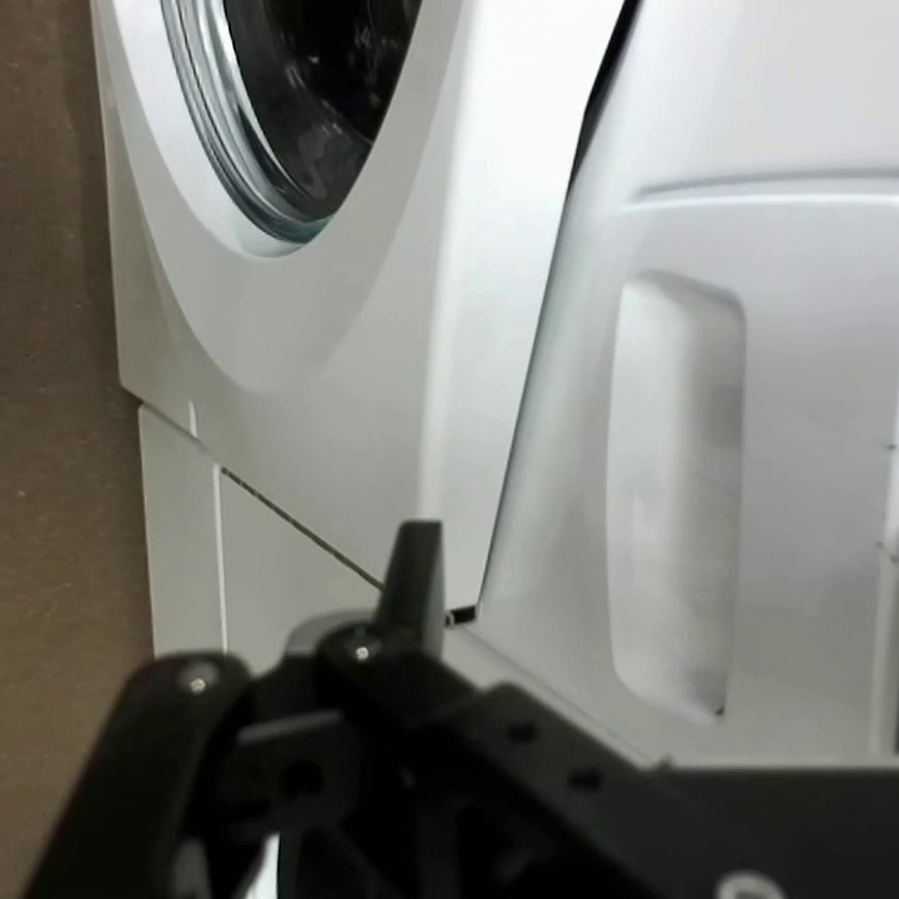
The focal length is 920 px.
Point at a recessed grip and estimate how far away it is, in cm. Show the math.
Location: (676, 501)
Edges: (664, 707), (682, 281)
Size in the image = sqrt((682 - 664)^2 + (707 - 281)^2) = 426 px
Actual size ≈ 11.1 cm
Distance = focal length * actual size / size in the image = 920 * 11.1 / 426 = 24.0 cm
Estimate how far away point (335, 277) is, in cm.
29.4
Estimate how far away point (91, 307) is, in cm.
80.2
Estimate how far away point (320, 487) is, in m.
0.35
